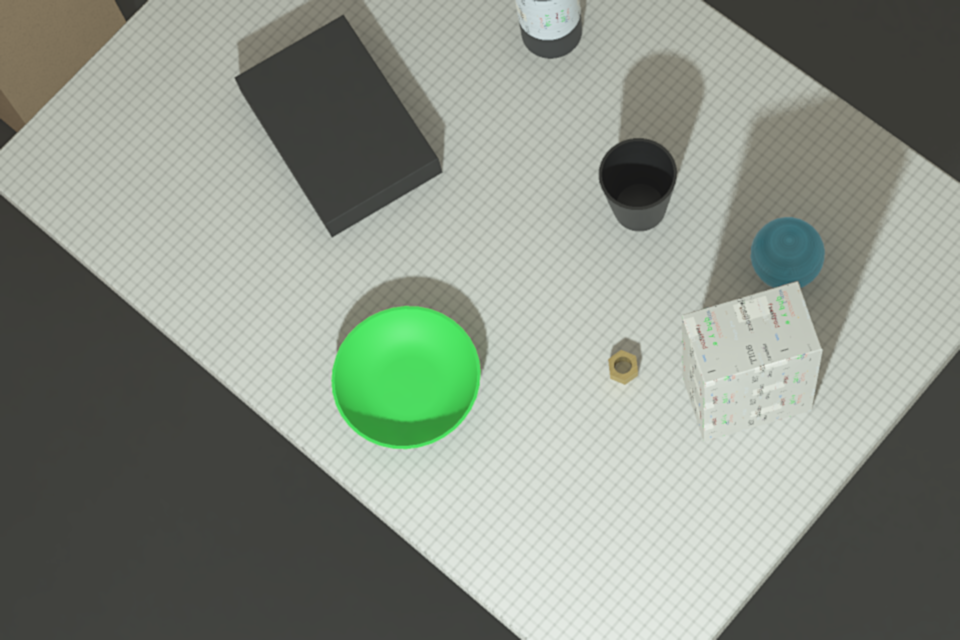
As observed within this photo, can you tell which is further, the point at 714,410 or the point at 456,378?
the point at 456,378

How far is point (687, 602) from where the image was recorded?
178.5 cm

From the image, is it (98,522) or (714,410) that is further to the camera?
(98,522)

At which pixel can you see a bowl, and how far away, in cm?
(405,377), 187.7 cm

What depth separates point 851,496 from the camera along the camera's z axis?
2669mm

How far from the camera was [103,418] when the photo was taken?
9.216ft

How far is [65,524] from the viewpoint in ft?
9.064

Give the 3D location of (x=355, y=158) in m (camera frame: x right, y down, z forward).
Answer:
(-0.117, -0.152, 1.923)

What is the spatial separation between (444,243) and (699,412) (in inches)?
11.95

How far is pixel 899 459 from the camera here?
8.792 ft

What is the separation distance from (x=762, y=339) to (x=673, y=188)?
8.37 inches

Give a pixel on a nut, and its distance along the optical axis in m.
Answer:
(620, 358), 1.857 m

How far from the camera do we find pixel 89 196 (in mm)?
1975

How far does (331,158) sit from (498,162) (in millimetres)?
159

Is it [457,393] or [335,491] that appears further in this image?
[335,491]

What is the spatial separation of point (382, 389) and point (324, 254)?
14.9 cm

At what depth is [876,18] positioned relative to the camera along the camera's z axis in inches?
114.09

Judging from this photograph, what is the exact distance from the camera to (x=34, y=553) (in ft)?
9.033

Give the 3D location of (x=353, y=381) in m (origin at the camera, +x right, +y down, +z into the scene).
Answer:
(-0.116, 0.056, 1.872)
